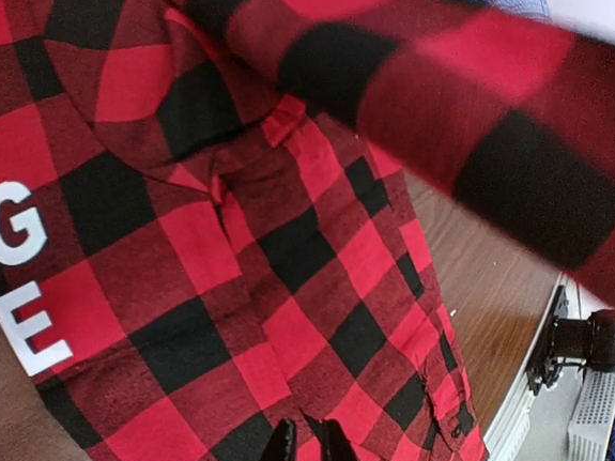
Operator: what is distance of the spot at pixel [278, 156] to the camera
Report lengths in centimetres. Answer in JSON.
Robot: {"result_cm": 18.5}
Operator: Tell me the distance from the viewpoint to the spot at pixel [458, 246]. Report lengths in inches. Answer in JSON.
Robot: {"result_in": 12.4}
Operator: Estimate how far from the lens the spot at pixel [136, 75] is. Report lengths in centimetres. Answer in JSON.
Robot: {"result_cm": 14.6}
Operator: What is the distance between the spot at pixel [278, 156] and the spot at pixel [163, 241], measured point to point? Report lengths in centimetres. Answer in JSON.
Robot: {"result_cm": 7.4}
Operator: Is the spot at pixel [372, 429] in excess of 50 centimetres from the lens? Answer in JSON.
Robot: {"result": false}
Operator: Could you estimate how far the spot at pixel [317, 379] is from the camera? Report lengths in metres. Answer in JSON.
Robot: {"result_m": 0.197}
